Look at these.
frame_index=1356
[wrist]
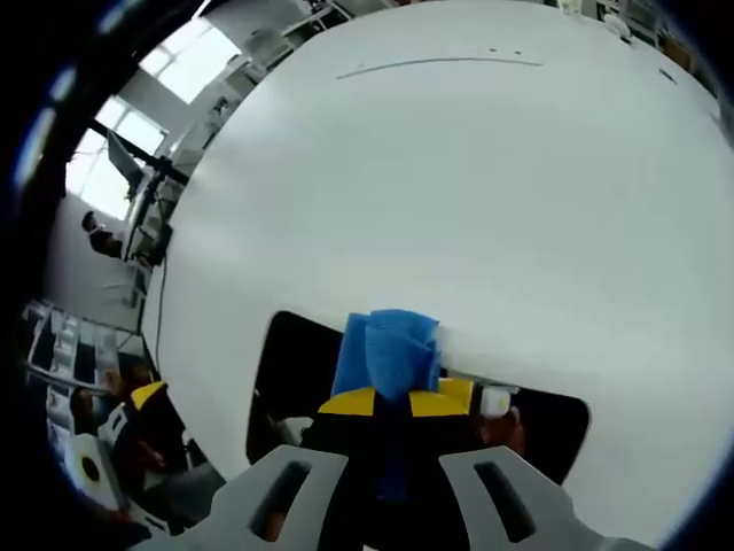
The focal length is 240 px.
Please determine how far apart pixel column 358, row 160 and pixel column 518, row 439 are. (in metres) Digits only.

0.24

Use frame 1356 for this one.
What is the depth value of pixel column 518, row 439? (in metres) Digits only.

0.09

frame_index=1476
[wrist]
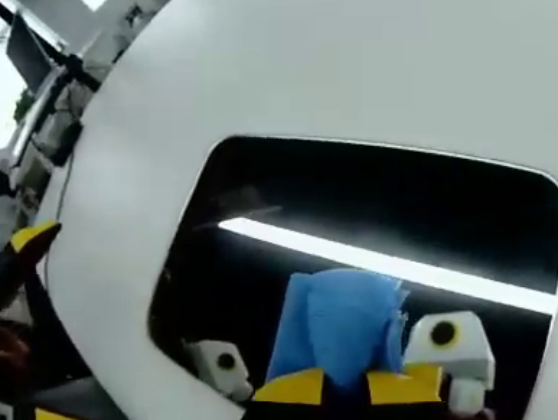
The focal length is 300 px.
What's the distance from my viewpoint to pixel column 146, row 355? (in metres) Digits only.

0.20

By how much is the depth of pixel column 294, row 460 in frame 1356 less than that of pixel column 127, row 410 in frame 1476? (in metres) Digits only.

0.14

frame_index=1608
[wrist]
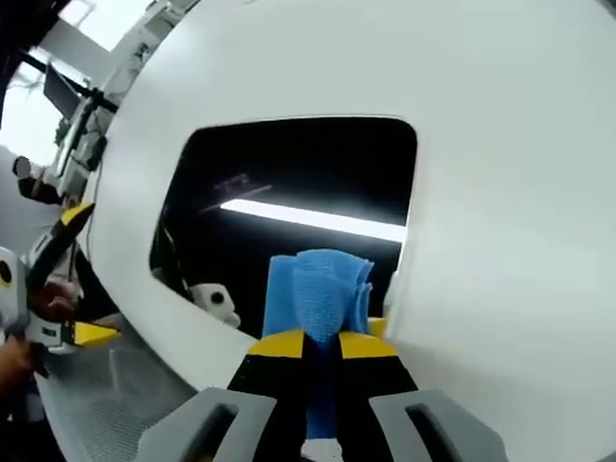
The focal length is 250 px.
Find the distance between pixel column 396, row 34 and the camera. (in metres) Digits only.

0.16

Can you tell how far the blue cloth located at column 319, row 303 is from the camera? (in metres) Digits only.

0.11

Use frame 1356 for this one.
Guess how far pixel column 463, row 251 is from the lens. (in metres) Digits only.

0.14

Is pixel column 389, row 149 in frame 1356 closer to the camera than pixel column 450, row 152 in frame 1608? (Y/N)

N

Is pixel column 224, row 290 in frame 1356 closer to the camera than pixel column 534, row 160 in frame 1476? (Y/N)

N

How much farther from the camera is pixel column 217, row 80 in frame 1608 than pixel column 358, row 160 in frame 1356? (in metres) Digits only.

0.06

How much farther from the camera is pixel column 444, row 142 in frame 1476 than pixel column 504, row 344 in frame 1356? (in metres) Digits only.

0.03

